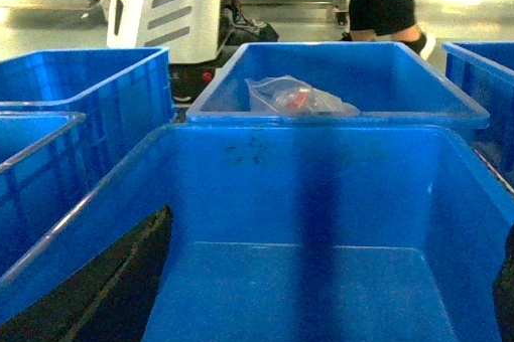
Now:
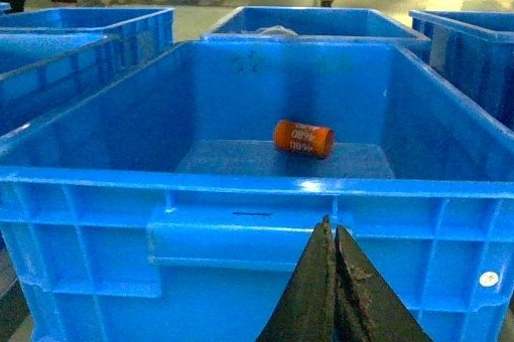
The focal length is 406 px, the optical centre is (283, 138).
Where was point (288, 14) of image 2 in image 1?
[301, 50]
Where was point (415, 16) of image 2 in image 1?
[451, 52]
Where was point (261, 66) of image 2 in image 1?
[265, 156]
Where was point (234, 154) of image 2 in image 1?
[233, 269]
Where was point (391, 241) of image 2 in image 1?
out of view
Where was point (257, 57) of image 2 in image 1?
[260, 145]
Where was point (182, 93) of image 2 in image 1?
[164, 196]
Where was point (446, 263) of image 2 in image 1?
out of view
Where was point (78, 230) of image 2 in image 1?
out of view
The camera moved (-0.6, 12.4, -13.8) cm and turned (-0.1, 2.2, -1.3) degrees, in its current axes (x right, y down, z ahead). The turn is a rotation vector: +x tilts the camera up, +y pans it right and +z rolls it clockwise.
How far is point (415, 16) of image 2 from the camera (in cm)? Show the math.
In image 1: (451, 52)
Lens distortion: small
With the camera's turn undone = (451, 52) rotated by (0.1, -2.2, 1.3) degrees = (435, 56)
Disparity in y = 56 − 16 = 40 px
Pixels from centre = 56 − 138 = -82 px
Depth = (focal length × move down − pixels from centre × move ahead) ÷ disparity = (406 × 12.4 − (-82) × (-13.8)) ÷ 40 = (5034.4 − 1131.6) ÷ 40 = 3902.8 ÷ 40 = 97.6 cm
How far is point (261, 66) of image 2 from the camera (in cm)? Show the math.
In image 1: (265, 156)
Lens distortion: small
With the camera's turn undone = (265, 156) rotated by (0.1, -2.2, 1.3) degrees = (249, 155)
Disparity in y = 155 − 66 = 89 px
Pixels from centre = 155 − 138 = 17 px
Depth = (focal length × move down − pixels from centre × move ahead) ÷ disparity = (406 × 12.4 − 17 × (-13.8)) ÷ 89 = (5034.4 − (-234.6)) ÷ 89 = 5269 ÷ 89 = 59.2 cm
